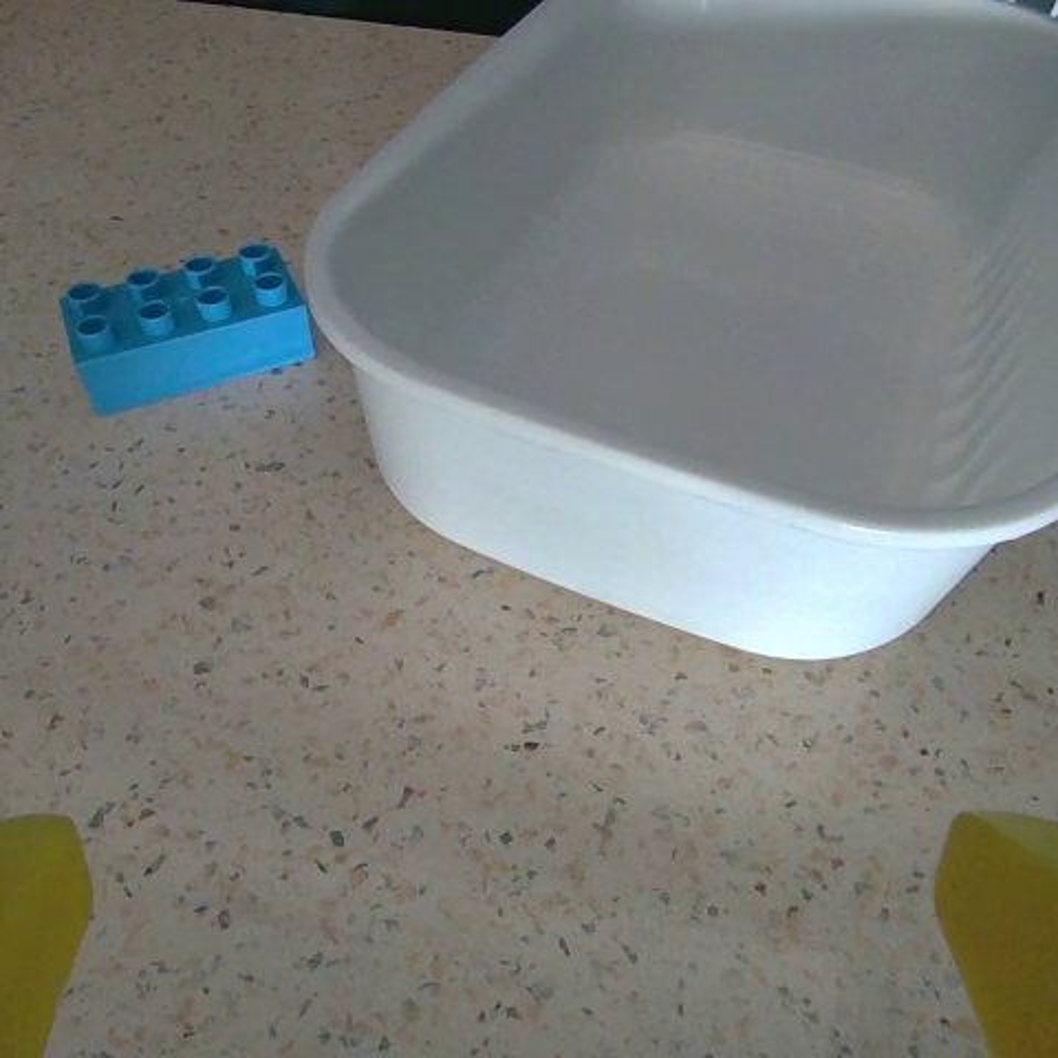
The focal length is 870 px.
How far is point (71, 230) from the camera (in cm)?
29.5
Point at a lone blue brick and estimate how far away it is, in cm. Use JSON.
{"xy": [190, 329], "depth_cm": 23.4}
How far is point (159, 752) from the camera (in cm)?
17.9
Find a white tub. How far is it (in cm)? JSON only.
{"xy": [715, 554], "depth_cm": 16.4}
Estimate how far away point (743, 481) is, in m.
0.144
